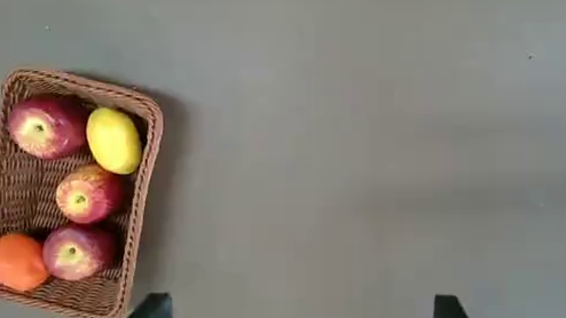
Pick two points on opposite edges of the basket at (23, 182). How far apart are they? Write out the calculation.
True size ≈ 30.1 cm
Opposite edges: (43, 308), (88, 79)
Apparent size = sqrt((88 - 43)^2 + (308 - 79)^2) = 233 px
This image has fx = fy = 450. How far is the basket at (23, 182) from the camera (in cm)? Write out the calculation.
Depth = focal length * true size / apparent size = 450 * 30.1 / 233 = 58.1 cm
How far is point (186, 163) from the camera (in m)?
0.593
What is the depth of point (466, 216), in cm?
59.7
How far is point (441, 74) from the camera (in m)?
0.574
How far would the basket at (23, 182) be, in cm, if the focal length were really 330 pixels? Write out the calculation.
Depth = focal length * true size / apparent size = 330 * 30.1 / 233 = 42.6 cm
